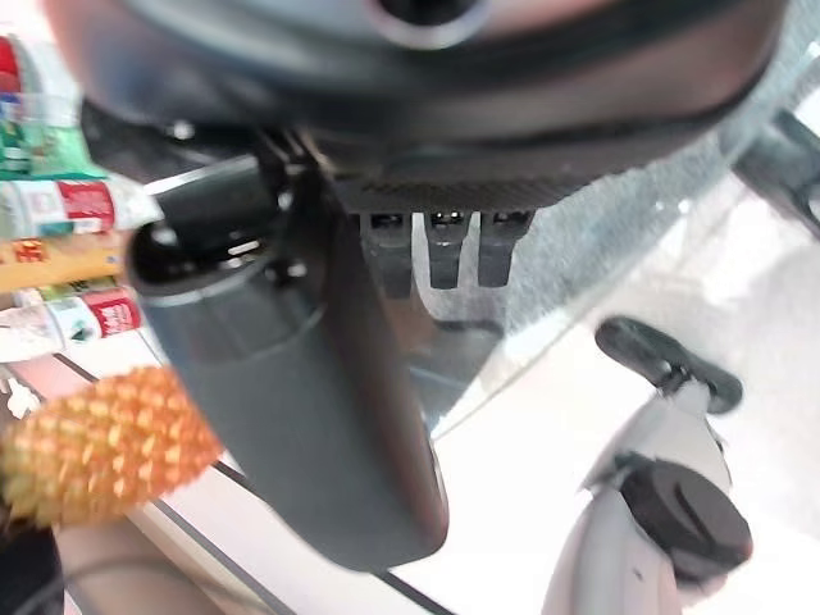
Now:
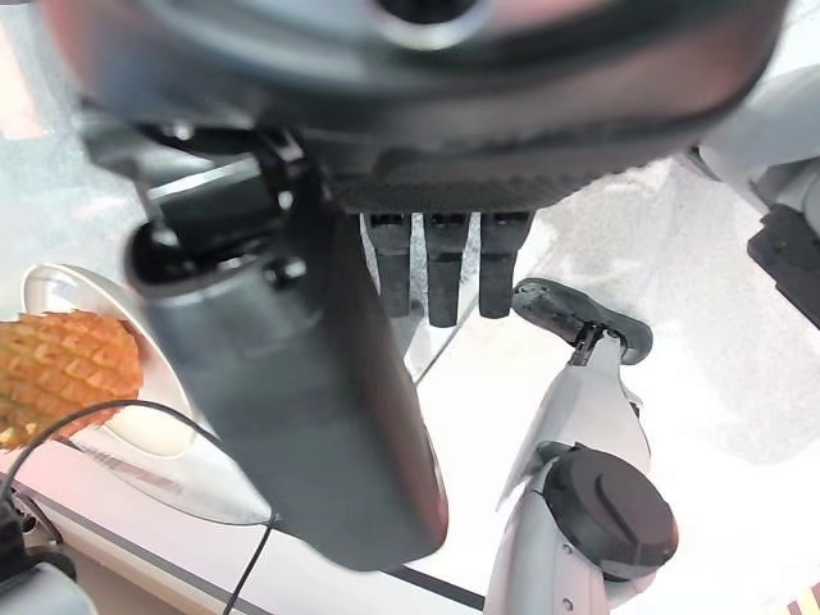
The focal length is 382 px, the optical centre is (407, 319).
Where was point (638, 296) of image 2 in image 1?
[731, 350]
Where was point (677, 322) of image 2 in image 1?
[771, 380]
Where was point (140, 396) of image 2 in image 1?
hidden
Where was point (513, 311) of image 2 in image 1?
[596, 346]
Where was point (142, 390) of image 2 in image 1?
hidden
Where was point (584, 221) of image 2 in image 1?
[682, 267]
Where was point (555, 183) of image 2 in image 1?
on the gripper
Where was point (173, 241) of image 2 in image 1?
on the gripper
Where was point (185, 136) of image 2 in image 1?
on the gripper
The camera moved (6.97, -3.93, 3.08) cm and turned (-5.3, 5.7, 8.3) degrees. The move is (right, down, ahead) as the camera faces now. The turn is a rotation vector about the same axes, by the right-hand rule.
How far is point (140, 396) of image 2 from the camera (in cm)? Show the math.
Same point in image 1: hidden, so can't triangulate
Estimated depth ≈ 28.5 cm
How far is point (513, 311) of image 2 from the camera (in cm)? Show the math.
Same point in image 1: (596, 346)
Lens distortion: small
With the camera's turn undone = (596, 346) rotated by (5.3, -5.7, -8.3) degrees = (550, 287)
Shift in x = 550 - 513 = 37 px
Pixels from centre = 550 - 407 = 143 px
Depth = (focal length · move right - pixels from centre · move ahead) / shift = (382 · 6.97 - 143 · 3.08) / 37 = (2662.54 - 440.44) / 37 = 2222.1 / 37 = 60.1 cm
